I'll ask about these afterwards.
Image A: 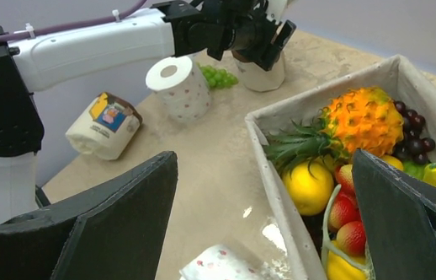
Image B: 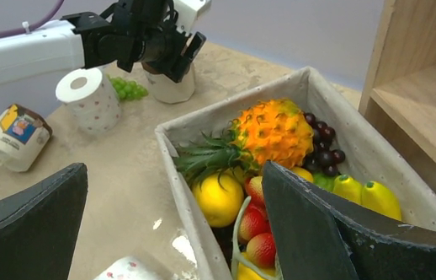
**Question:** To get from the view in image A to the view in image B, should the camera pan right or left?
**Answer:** right

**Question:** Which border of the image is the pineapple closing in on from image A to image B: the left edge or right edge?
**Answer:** left edge

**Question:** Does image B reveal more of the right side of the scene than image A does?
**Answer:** yes

